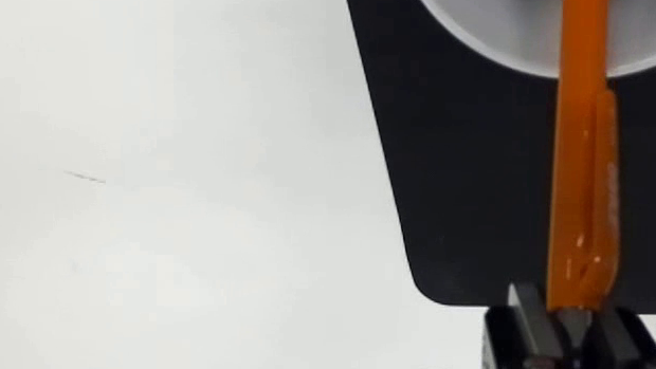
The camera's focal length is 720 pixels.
How far is the point at (x=335, y=357) from the point at (x=529, y=215), in mm? -> 165 millimeters.
Give me the range from the camera to the point at (x=619, y=43). Use mm. -> 174 millimeters.
Check: the point at (x=551, y=104) nearer than 140 millimeters to camera? -> No.
What's the depth to the point at (x=2, y=242), in mm? -> 449 millimeters.
What's the depth of the point at (x=335, y=357) in this frame, in mm? -> 429 millimeters.
Is the point at (x=605, y=229) nearer than 100 millimeters to the camera or not? -> No.
